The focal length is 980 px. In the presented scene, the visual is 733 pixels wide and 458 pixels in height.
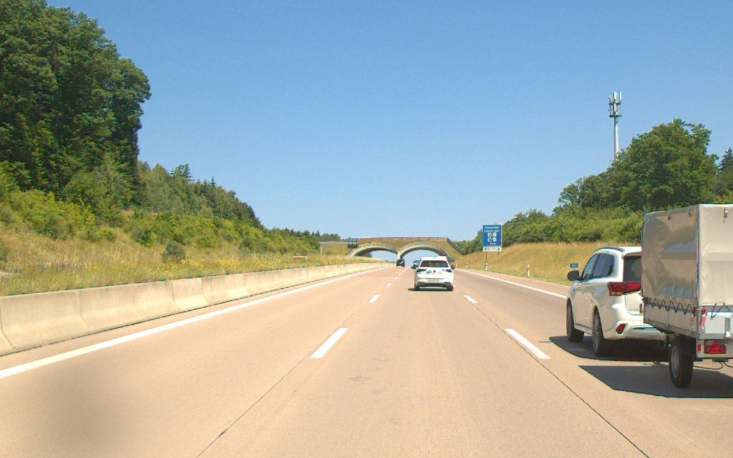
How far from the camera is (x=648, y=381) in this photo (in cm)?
1179

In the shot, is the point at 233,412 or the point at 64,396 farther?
the point at 64,396

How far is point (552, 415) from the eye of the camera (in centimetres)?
929

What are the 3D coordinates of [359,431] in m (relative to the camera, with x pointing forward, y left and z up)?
(8.52, 0.06, -1.68)

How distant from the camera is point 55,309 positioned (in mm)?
17475

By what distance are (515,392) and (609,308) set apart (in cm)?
421

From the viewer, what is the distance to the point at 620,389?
1115cm

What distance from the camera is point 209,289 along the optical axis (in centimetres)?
3001

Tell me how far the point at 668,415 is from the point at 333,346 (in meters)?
7.95

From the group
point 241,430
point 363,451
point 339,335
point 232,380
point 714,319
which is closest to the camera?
point 363,451

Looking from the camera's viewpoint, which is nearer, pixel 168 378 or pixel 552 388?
pixel 552 388

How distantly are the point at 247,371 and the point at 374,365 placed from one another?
178cm

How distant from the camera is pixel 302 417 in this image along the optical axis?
9.20 m

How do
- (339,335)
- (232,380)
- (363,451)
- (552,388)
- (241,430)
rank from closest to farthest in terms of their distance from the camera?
(363,451) < (241,430) < (552,388) < (232,380) < (339,335)

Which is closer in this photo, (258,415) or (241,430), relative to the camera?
(241,430)

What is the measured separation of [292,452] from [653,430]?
3.28 meters

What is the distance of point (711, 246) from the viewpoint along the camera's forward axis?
33.8ft

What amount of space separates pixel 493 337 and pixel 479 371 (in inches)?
213

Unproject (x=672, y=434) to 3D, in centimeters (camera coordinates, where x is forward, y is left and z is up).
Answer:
(830, -265, -169)

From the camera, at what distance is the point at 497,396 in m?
10.5

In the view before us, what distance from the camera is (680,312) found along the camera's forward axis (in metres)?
11.5

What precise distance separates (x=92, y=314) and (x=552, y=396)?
11.3 metres

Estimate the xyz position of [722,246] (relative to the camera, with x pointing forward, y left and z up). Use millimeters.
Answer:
(9911, -3681, -167)
